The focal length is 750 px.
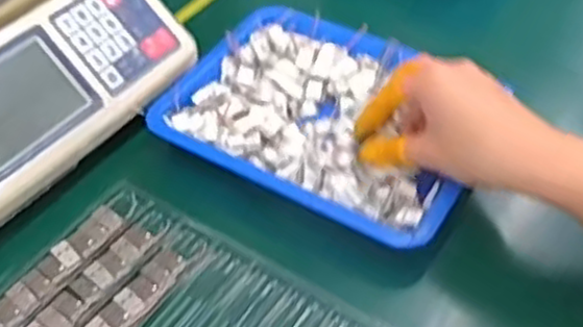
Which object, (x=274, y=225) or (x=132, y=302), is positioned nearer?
(x=132, y=302)

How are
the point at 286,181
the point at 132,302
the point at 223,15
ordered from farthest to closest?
the point at 223,15 → the point at 286,181 → the point at 132,302

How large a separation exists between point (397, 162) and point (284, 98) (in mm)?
104

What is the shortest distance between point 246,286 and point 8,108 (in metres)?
0.20

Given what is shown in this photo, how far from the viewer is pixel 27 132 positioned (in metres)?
0.49

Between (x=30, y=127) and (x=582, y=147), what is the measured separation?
34.5 centimetres

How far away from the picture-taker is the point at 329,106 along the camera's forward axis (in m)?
0.56

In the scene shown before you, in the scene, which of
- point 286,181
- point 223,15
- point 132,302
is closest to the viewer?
point 132,302

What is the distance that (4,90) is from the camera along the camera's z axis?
0.49 meters

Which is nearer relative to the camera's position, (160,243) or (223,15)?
(160,243)

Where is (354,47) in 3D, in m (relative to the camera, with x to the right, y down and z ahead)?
(0.048, -0.092, 0.598)

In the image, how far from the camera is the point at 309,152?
1.741 feet

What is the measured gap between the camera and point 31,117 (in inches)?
19.64

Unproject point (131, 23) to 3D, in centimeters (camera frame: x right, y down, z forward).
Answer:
(-12.0, -10.6, 55.3)

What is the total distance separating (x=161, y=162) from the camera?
533mm

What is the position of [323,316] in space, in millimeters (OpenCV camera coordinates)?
(18, 89, 451)

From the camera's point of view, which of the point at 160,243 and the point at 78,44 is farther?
the point at 78,44

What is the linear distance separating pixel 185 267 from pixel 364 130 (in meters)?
0.16

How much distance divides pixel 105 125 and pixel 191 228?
0.10 meters

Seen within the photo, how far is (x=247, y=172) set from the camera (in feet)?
1.64

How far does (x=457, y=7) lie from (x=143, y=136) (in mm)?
368

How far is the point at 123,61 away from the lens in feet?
1.77

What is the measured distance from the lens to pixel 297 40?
1.977 ft
